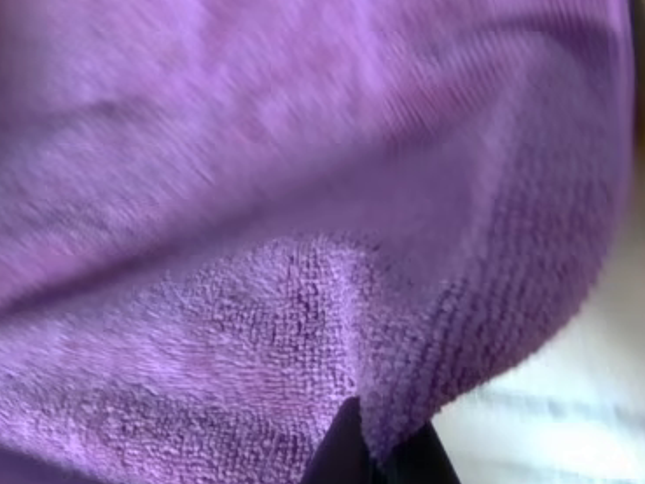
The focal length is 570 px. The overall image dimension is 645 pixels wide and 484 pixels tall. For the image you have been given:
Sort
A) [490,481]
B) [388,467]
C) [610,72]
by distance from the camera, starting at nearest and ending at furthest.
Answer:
[388,467], [610,72], [490,481]

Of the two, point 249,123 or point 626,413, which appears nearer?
point 626,413

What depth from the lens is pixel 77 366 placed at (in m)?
0.19

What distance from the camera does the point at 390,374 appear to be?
0.08 metres

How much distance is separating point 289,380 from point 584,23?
113mm

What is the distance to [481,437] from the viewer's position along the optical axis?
6.77 inches

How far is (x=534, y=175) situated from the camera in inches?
4.65

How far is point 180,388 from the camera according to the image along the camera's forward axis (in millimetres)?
171

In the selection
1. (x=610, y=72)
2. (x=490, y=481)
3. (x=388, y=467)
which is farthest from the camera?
(x=490, y=481)

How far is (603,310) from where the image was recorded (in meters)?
0.14

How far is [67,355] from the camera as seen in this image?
0.639 ft

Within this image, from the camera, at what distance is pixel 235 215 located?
177mm

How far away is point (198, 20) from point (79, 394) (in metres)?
0.12

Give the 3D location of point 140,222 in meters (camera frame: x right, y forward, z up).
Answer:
(-0.059, 0.191, 0.006)

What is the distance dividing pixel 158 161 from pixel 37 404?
0.291 ft

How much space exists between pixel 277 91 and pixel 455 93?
0.06 metres

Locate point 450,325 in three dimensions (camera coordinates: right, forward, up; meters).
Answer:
(0.021, 0.089, -0.013)

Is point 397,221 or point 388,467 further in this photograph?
point 397,221

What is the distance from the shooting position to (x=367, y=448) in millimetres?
74

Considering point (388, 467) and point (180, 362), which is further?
point (180, 362)

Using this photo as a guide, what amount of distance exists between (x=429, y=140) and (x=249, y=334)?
6.9cm

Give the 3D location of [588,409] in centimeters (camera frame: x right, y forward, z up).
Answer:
(7.4, 15.2, -4.7)

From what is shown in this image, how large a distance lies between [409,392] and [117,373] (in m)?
0.13
